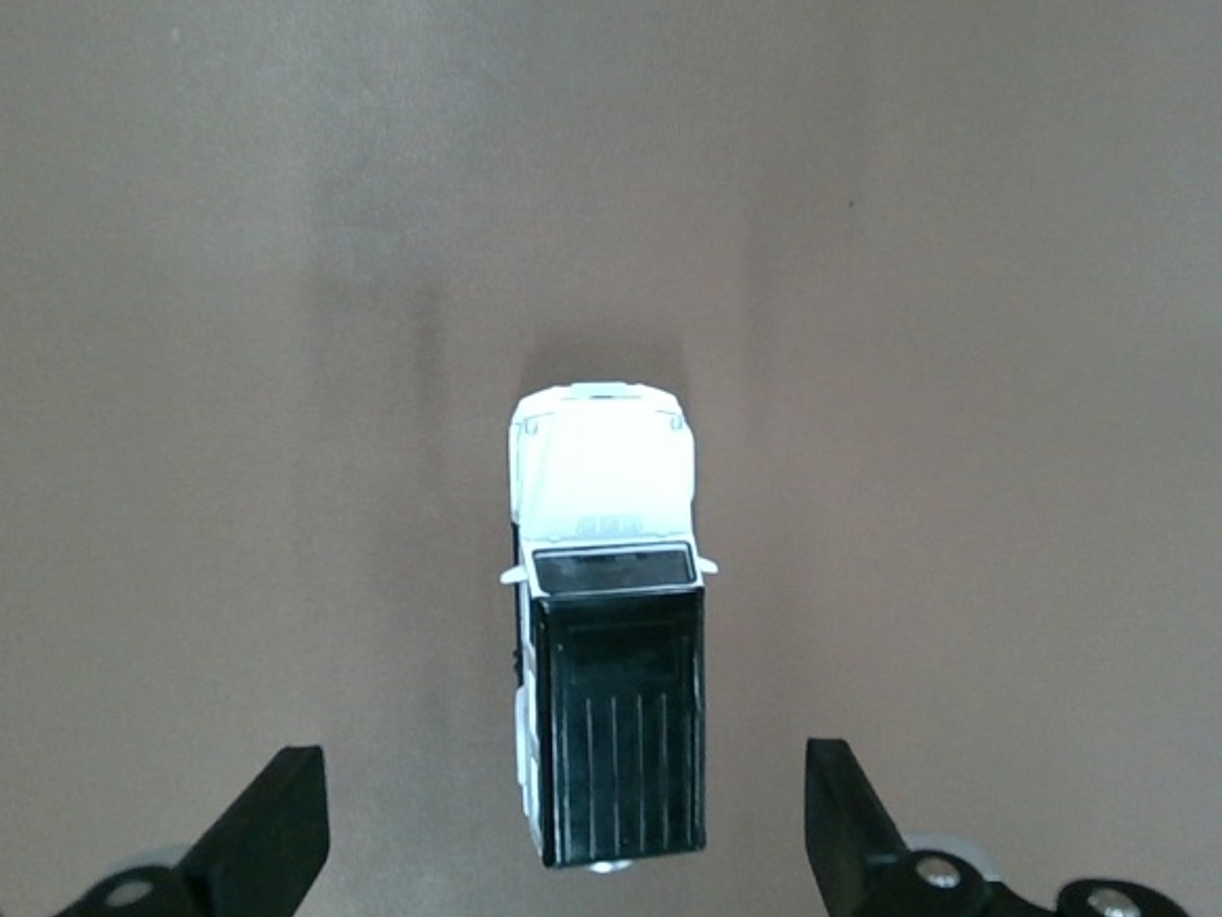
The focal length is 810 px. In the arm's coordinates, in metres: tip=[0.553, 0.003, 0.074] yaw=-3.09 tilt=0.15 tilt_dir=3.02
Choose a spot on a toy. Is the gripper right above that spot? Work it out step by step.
Toy: at (603, 645)
Where the gripper would land: (559, 698)
Offset right in the picture ≈ 0.011 m
Offset up in the picture ≈ 0.012 m
Picture right, in the arm's axes = (cos(yaw), sin(yaw)) = (cos(-3.09), sin(-3.09)) = (-0.999, -0.052)
Picture up, in the arm's axes = (-sin(yaw), cos(yaw)) = (0.052, -0.999)
Move = offset right × picture right + offset up × picture up = 0.011 × (-0.999, -0.052) + 0.012 × (0.052, -0.999) = (-0.010, -0.013) m
Target = tip + move = (0.553, 0.003) + (-0.010, -0.013) = (0.543, -0.010) m
Length of the move = √((-0.010)² + (-0.013)²) = 0.016 m
Lined up (within 0.02 m)? 0.016 < 0.02, so yes
